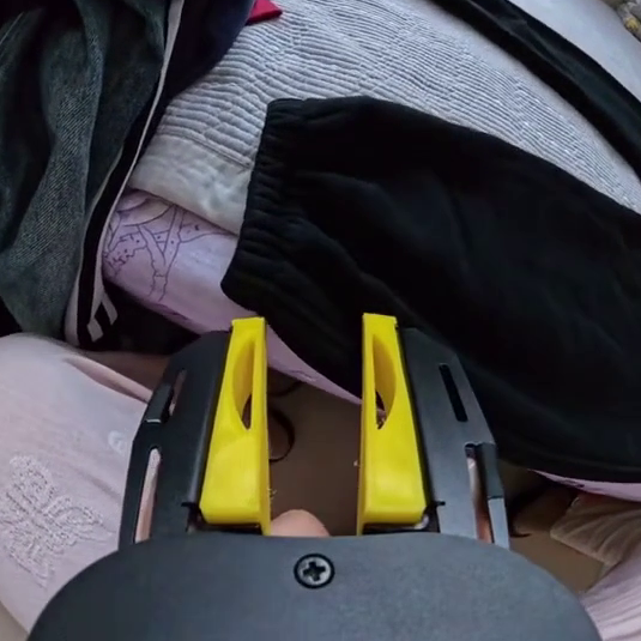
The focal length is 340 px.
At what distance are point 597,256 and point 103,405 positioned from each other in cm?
36.4

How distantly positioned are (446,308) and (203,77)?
0.756 ft

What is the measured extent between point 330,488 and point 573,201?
598mm

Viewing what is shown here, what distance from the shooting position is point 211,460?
0.235 feet

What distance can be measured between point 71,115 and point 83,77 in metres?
0.021

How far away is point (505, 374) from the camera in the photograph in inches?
7.15

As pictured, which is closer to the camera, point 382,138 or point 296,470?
point 382,138

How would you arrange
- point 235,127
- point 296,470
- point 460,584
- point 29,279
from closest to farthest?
point 460,584 < point 29,279 < point 235,127 < point 296,470

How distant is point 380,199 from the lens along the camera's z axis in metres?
0.179

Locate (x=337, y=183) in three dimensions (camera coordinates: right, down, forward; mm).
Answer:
(9, -76, 178)

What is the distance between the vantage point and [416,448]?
75 mm

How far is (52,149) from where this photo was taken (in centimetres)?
12.5

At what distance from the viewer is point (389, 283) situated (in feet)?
0.582

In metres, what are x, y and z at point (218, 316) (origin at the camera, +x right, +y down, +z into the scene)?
(-0.059, -0.002, 0.189)

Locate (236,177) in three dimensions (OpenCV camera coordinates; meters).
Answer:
(-0.050, -0.085, 0.187)

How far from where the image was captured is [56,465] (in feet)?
0.400

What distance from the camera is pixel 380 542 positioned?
5.1 centimetres

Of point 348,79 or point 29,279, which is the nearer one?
point 29,279

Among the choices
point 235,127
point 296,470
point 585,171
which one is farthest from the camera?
point 296,470

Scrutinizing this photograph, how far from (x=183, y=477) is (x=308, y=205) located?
0.490 feet

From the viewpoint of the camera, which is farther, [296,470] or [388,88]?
[296,470]

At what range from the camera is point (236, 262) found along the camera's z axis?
0.166 meters

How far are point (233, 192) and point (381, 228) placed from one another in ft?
0.292
